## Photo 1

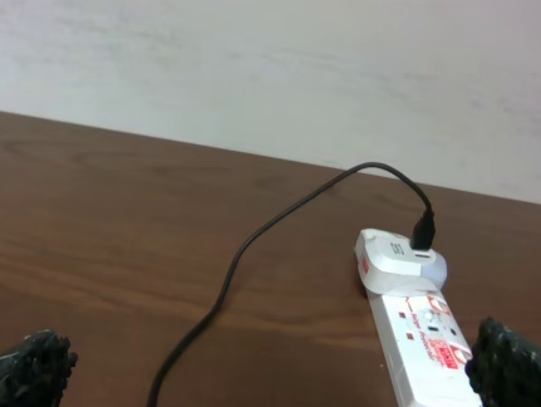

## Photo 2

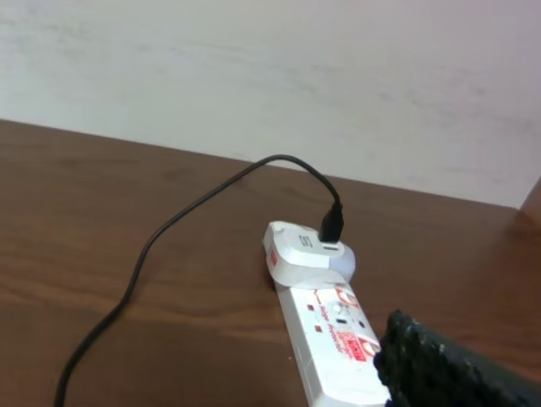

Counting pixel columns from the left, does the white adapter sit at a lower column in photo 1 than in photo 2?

No

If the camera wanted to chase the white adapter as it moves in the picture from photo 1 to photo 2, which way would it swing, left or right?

Left

